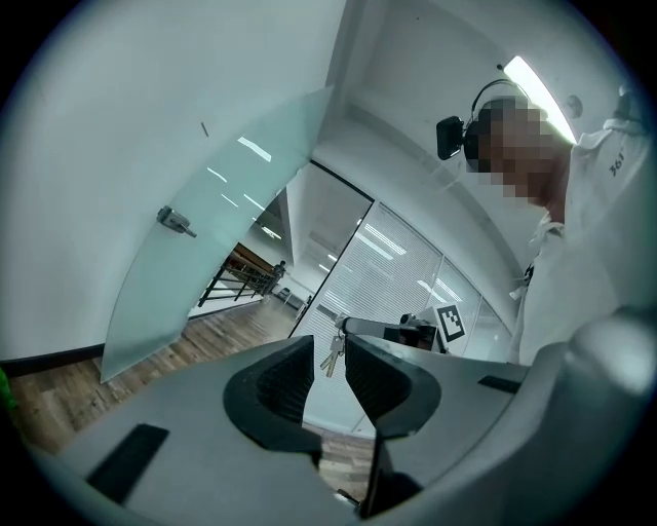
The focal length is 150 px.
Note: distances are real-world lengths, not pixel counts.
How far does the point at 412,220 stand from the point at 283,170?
1.47m

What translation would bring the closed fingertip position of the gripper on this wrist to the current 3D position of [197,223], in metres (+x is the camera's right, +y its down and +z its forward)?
(-0.676, -0.256, 0.535)

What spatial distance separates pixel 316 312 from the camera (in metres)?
1.31

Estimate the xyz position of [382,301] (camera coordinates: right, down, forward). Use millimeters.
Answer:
(538, 383, 1465)

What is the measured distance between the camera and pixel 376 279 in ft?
4.88

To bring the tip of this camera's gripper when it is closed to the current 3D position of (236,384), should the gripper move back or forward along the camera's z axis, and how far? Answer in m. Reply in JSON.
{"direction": "back", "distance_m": 0.060}

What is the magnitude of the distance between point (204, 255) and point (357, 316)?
133.6 cm

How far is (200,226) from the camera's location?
68.2cm

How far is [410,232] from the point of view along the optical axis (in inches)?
64.97

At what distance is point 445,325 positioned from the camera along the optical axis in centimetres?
18.4

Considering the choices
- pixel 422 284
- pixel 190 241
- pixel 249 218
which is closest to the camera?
pixel 190 241

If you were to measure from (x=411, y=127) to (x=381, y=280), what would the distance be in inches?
74.25

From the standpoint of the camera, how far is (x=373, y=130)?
68.29 inches

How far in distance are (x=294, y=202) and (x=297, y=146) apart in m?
1.56

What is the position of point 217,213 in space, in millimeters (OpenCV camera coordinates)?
(-632, -284, 753)

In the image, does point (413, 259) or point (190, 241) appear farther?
point (413, 259)

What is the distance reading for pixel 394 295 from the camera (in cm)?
150.0

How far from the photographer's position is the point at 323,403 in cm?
121.2

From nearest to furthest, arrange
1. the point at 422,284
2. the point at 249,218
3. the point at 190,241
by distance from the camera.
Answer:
the point at 190,241 → the point at 249,218 → the point at 422,284

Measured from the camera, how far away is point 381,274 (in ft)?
4.94

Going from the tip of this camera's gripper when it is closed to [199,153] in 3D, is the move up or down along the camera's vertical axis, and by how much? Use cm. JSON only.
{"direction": "up", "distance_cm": 47.0}

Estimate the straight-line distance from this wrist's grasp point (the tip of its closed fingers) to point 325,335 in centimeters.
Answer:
132.8

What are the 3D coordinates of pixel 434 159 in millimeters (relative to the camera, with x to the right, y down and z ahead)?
(1436, -1392, 1617)

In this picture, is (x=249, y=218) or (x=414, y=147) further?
(x=414, y=147)

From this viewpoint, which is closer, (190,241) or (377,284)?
(190,241)

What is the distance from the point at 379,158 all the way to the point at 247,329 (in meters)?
3.32

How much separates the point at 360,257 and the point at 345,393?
4.476 ft
